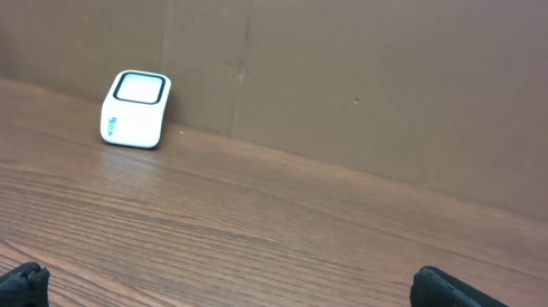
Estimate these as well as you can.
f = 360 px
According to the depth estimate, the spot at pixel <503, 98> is 56.0 centimeters from the camera.
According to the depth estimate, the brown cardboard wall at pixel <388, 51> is 56.0 centimeters from the camera.
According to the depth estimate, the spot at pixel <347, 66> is 57.8 centimeters from the camera.
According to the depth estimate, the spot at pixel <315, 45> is 57.4 centimeters from the camera.
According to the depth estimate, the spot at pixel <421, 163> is 61.8 centimeters from the camera.
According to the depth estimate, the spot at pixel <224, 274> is 35.1 centimeters from the camera.
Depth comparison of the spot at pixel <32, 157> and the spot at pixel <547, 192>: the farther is the spot at pixel <547, 192>.
